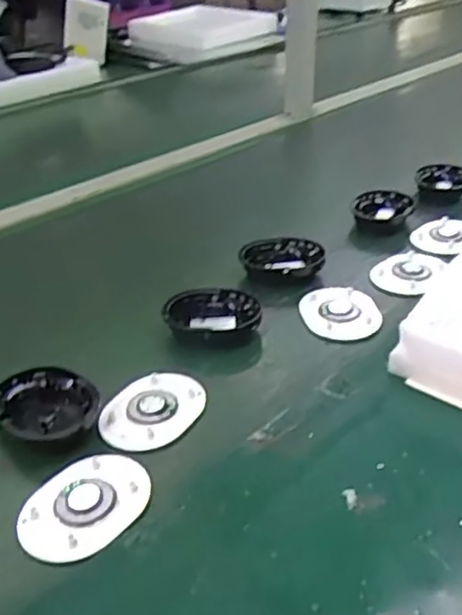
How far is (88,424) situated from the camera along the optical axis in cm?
47.2

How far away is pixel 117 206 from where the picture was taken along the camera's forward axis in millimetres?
893

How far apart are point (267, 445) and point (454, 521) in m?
0.132

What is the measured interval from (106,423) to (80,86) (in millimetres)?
1056

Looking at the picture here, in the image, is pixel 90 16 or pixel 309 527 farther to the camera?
pixel 90 16

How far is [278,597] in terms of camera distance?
342mm

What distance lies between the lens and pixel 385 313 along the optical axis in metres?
0.587

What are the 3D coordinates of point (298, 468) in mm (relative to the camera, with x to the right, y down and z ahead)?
(46, 111, 422)

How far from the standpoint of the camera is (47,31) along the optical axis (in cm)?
152.8

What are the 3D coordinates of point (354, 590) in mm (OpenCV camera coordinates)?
(70, 159, 343)

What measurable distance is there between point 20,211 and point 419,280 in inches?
19.95

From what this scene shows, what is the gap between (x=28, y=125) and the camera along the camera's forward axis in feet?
4.163

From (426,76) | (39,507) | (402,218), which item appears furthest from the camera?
(426,76)

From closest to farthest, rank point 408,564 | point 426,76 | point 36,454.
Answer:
point 408,564
point 36,454
point 426,76

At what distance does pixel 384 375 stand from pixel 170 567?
23.5cm

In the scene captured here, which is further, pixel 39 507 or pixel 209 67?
pixel 209 67

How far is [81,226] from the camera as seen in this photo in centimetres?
86.2

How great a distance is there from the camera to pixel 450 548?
0.364 meters

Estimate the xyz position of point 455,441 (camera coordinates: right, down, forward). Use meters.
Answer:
(0.162, 0.096, 0.443)

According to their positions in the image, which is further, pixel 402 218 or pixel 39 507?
pixel 402 218

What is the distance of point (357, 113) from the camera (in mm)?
1224

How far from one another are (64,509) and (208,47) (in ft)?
4.835
